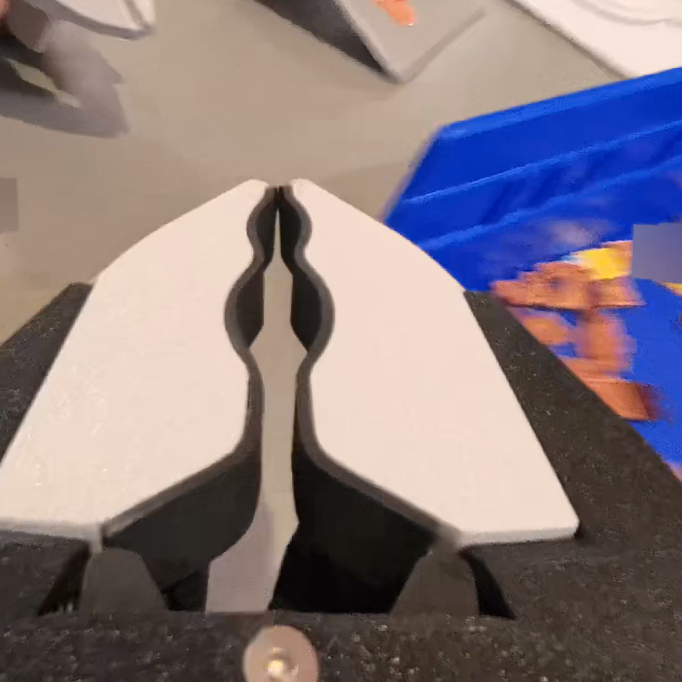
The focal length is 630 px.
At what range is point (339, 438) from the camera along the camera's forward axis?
77mm

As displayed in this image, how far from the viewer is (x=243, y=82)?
324 millimetres

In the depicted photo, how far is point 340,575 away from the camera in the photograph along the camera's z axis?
0.717 feet

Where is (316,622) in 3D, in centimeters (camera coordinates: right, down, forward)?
(-0.3, 2.3, 5.8)

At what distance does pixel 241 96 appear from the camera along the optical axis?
1.044 ft

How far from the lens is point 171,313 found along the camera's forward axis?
3.52 inches

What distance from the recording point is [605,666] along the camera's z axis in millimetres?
58

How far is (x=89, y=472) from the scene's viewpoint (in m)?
0.070

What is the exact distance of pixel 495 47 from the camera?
39.6cm

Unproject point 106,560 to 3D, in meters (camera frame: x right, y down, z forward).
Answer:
(-0.023, 0.020, 0.063)

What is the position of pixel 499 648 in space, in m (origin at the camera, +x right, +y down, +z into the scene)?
(0.012, 0.024, 0.058)

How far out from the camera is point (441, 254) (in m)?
0.236
